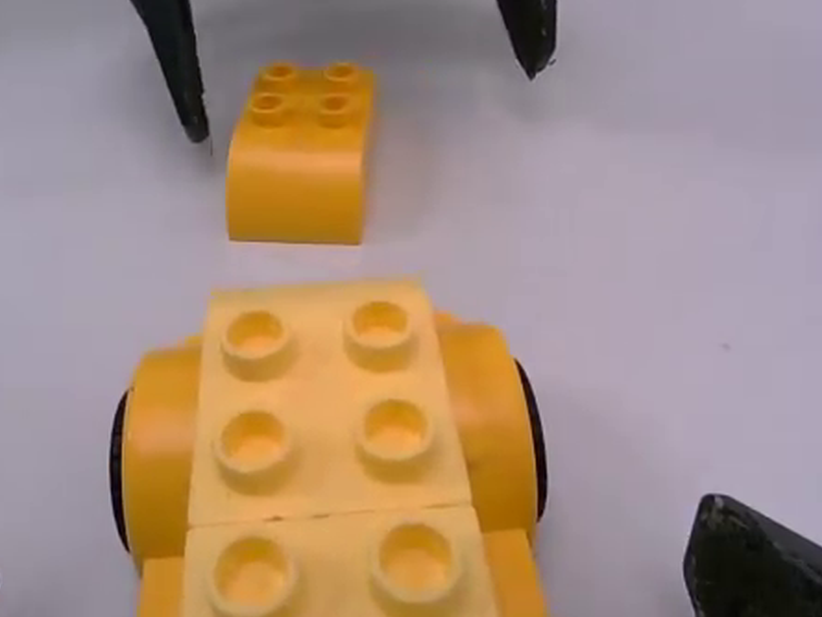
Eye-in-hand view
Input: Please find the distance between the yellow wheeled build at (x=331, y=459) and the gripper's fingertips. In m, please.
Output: 0.018 meters.
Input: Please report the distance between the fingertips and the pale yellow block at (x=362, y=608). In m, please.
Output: 0.024 meters.
